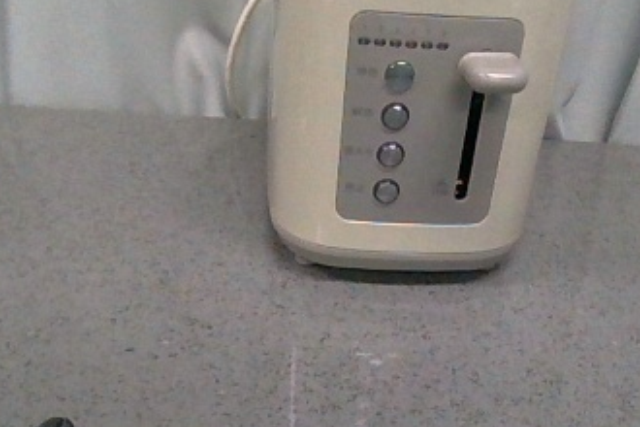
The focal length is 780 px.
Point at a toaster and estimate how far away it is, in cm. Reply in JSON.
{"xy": [421, 0], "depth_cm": 37.4}
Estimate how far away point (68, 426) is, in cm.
9.7
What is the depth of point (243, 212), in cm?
53.7
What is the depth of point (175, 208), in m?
0.534
